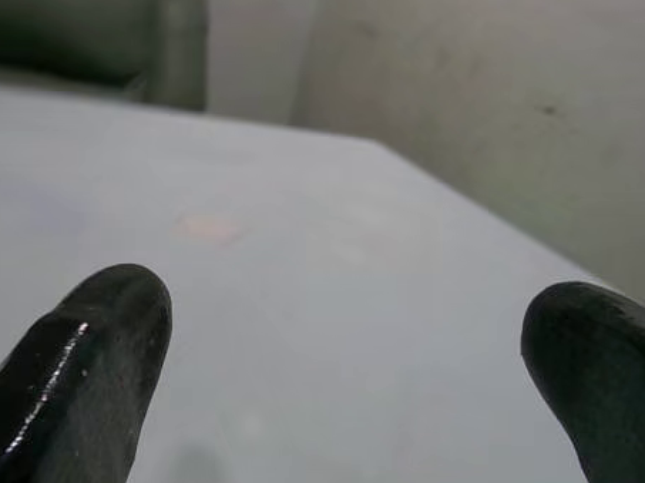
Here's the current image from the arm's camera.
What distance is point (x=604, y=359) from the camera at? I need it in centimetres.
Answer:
Estimated at 8.1 centimetres.
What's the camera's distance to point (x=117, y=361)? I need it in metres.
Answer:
It's roughly 0.076 metres from the lens.
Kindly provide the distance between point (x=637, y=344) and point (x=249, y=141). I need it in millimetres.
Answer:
Looks like 679 millimetres.
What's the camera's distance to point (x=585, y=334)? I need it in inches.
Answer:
Roughly 3.3 inches from the viewpoint.
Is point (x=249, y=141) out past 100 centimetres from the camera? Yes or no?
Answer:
no
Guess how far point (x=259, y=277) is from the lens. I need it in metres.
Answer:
It's about 0.378 metres away.
